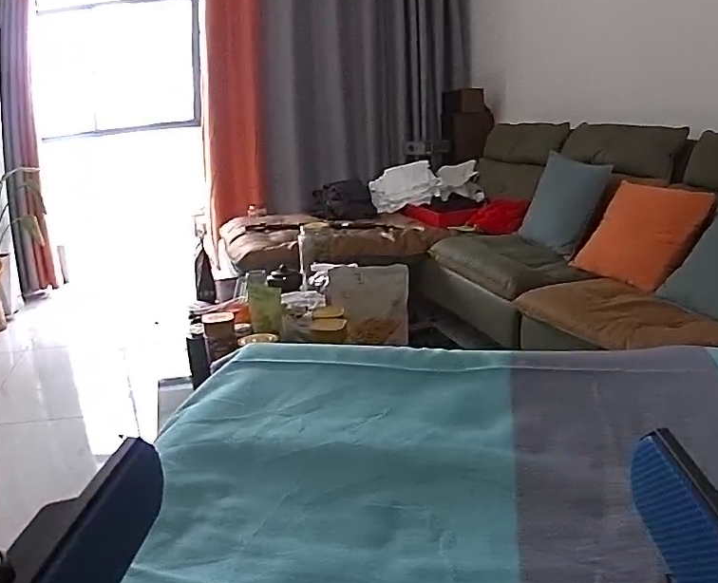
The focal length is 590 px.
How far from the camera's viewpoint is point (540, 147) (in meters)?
2.582

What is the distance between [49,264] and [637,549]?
369.6 centimetres

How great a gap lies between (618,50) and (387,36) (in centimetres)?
169.3

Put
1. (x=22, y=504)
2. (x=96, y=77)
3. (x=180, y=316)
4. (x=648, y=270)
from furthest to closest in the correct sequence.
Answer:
(x=96, y=77) > (x=180, y=316) > (x=648, y=270) > (x=22, y=504)

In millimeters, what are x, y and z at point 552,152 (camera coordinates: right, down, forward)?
(794, -574, 2277)

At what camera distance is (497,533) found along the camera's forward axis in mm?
246

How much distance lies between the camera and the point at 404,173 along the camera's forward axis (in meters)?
3.065

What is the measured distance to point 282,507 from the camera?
271 mm

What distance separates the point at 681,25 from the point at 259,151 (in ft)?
8.189

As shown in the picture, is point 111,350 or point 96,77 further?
point 96,77

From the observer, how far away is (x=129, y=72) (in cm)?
337.1

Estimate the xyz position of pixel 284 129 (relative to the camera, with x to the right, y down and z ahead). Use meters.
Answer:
(-0.468, -0.996, 3.508)

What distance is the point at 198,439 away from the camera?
32.9cm

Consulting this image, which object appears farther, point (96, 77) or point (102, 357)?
point (96, 77)

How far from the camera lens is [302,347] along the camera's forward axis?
44.7 cm

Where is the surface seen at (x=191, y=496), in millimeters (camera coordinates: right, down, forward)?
(-86, 104, 277)

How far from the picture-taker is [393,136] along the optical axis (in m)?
3.694

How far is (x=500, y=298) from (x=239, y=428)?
5.249 ft

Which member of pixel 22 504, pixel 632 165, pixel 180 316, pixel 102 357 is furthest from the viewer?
pixel 180 316

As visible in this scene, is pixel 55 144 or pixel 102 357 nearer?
pixel 102 357

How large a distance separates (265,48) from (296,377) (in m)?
3.402

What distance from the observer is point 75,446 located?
1673 millimetres

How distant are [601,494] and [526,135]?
8.928 feet
